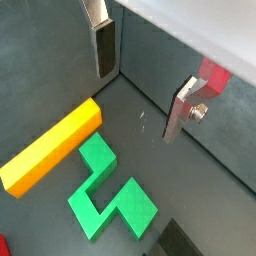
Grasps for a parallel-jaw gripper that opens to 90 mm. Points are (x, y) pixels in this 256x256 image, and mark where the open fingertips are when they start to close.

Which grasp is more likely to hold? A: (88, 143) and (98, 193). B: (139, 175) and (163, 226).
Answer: A

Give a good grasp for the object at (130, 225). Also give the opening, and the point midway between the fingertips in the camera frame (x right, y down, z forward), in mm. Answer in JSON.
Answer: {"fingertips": [[75, 230], [99, 202]], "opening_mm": 50, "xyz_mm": [-64, 112, 268]}

